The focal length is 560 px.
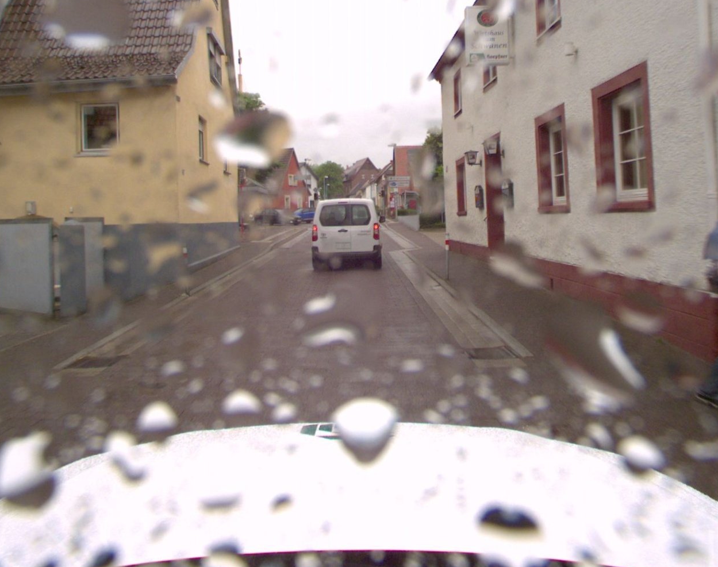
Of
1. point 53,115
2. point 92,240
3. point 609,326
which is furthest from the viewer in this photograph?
point 53,115

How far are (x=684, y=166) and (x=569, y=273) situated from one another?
3351 mm

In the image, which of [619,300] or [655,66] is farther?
[619,300]

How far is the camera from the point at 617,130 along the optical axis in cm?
704

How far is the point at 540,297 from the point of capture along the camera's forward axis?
8771 millimetres

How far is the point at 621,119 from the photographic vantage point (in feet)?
23.3

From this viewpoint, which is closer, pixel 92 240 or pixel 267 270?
pixel 92 240

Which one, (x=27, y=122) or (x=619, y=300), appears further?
(x=27, y=122)

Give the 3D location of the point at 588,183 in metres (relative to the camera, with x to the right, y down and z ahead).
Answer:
(3.09, -1.35, 7.49)

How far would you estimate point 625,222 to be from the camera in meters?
6.63

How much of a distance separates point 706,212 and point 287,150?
5864cm

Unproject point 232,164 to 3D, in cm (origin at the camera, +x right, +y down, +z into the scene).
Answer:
(-450, -425, 1940)

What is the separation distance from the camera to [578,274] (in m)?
8.16

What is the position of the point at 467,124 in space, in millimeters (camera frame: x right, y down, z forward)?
(2771, -4014, 13905)

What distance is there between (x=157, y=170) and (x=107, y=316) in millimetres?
4831

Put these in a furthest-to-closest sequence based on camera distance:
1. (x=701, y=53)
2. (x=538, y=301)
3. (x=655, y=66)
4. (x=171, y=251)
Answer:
(x=171, y=251) > (x=538, y=301) > (x=655, y=66) > (x=701, y=53)

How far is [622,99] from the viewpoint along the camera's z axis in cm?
683

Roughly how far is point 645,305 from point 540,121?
12.8 ft

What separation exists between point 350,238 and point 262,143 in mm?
23389

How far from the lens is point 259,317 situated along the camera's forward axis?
839 cm

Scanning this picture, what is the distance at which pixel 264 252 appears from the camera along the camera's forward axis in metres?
19.8

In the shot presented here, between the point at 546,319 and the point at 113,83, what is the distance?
10.1m

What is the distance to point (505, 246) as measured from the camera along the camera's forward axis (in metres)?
11.7
